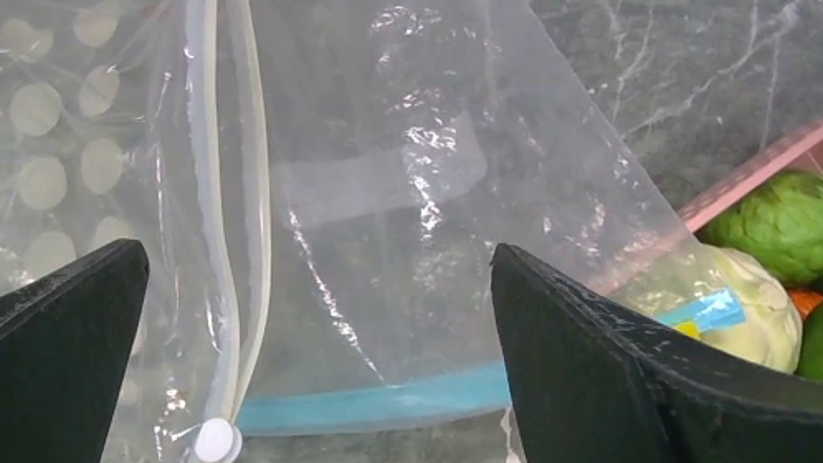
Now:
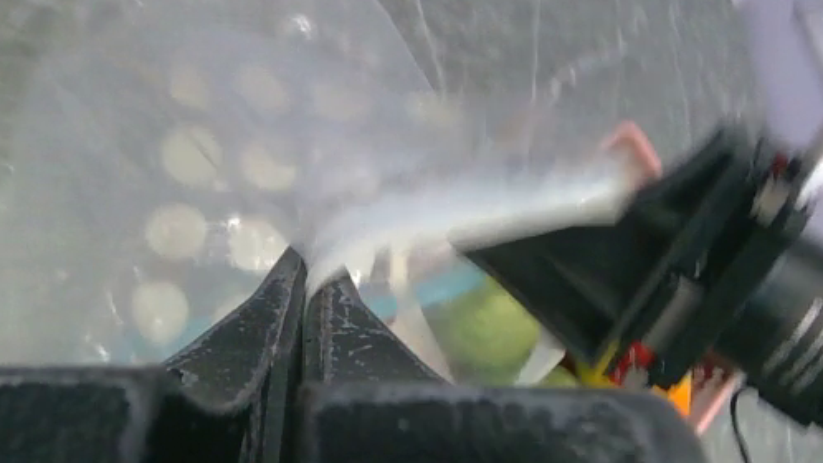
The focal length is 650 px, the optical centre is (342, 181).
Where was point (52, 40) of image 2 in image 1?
[136, 57]
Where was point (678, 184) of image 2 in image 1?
moved
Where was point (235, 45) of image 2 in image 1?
[344, 29]
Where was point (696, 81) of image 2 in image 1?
out of view
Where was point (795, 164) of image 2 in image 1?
moved
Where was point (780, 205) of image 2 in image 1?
moved
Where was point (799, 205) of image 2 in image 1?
moved
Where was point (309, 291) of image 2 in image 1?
on the gripper
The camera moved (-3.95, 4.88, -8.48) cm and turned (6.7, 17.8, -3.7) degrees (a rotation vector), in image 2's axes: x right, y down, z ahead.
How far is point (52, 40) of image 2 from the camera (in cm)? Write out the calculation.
In image 1: (136, 57)
Lens distortion: small
Corrected for the turn = (136, 57) rotated by (-6.7, -17.8, 3.7) degrees = (-105, 99)
Disparity in x = -105 − 52 = -157 px
Pixels from centre = -105 − 342 = -447 px
Depth = (focal length × move right − pixels from centre × move ahead) / disparity = (650 × (-3.95) − (-447) × (-8.48)) / (-157) = (-2567.5 − 3790.56) / (-157) = -6358.06 / (-157) = 40.5 cm
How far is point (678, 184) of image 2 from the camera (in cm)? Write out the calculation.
In image 1: it moved, so can't triangulate
Depth by eye ≈ 23.0 cm
